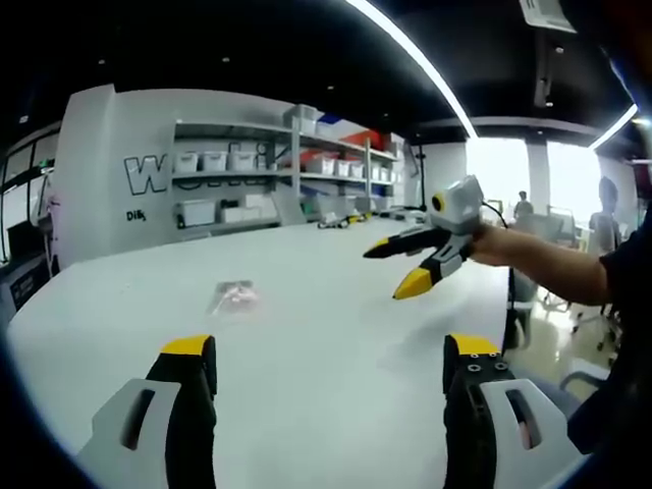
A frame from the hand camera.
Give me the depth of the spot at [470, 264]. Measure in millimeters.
532 mm, roughly.

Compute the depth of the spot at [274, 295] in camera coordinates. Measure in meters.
About 0.386 m from the camera.

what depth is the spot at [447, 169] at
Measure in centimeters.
Estimated at 467.6 cm.

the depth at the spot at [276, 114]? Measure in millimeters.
It's roughly 2873 mm from the lens.

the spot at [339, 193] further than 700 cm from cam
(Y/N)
N.

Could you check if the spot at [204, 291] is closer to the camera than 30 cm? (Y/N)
N.

